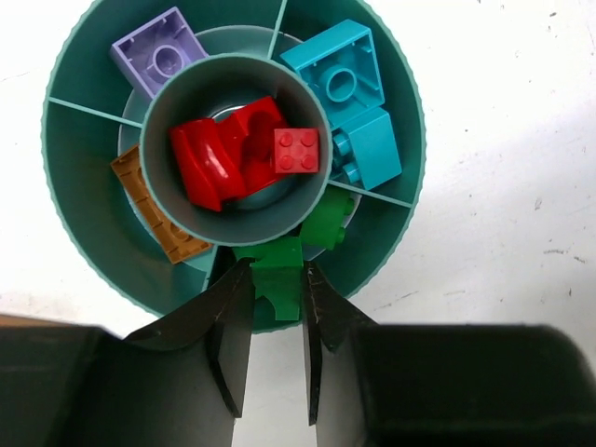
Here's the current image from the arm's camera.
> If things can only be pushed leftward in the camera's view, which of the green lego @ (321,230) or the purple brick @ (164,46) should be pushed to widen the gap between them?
The purple brick.
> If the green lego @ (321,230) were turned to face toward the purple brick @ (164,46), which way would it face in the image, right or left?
Left.
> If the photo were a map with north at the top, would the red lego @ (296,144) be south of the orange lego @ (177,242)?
No.
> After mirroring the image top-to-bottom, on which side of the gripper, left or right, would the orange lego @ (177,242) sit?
Left.
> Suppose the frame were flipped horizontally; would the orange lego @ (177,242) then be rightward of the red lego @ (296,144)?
Yes.
